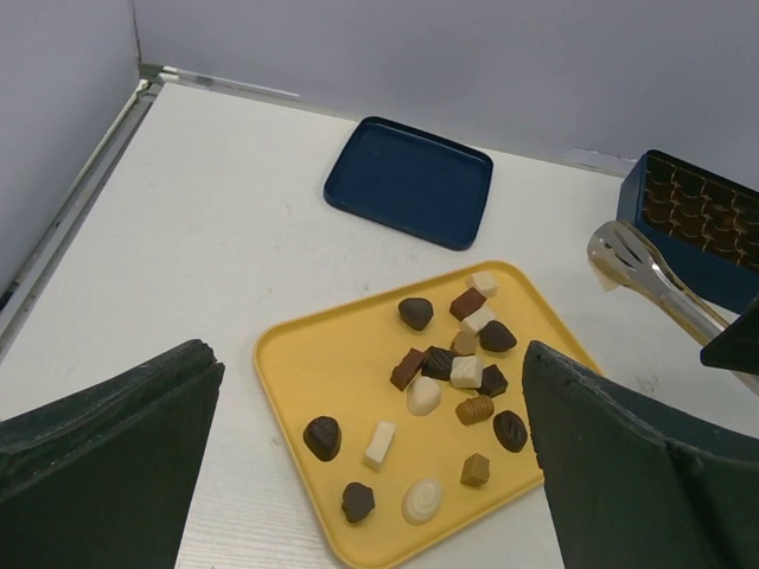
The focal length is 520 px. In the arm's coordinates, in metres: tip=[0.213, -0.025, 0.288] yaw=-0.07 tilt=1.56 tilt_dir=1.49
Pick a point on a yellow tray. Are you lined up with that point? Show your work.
Yellow tray: at (327, 355)
Spot straight below the gripper: (294, 554)
Error right in the picture ~ 0.011 m
Error up in the picture ~ 0.167 m
Picture right, in the arm's axes = (cos(yaw), sin(yaw)) = (cos(-0.07), sin(-0.07)) = (0.998, -0.070)
Picture up, in the arm's axes = (-sin(yaw), cos(yaw)) = (0.070, 0.998)
Move = error right * picture right + error up * picture up = 0.011 * (0.998, -0.070) + 0.167 * (0.070, 0.998) = (0.023, 0.166) m
Target = tip + move = (0.213, -0.025) + (0.023, 0.166) = (0.236, 0.141) m
Length of the move = sqrt(0.023**2 + 0.166**2) = 0.168 m
Lined up (within 0.02 m)? 0.168 >= 0.02, so no
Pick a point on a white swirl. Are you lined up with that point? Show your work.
White swirl: at (421, 500)
Spot straight below the gripper: (294, 554)
Error right in the picture ~ 0.090 m
Error up in the picture ~ 0.039 m
Picture right, in the arm's axes = (cos(yaw), sin(yaw)) = (cos(-0.07), sin(-0.07)) = (0.998, -0.070)
Picture up, in the arm's axes = (-sin(yaw), cos(yaw)) = (0.070, 0.998)
Move = error right * picture right + error up * picture up = 0.090 * (0.998, -0.070) + 0.039 * (0.070, 0.998) = (0.093, 0.033) m
Target = tip + move = (0.213, -0.025) + (0.093, 0.033) = (0.306, 0.008) m
Length of the move = sqrt(0.093**2 + 0.033**2) = 0.099 m
Lined up (within 0.02 m)? 0.099 >= 0.02, so no
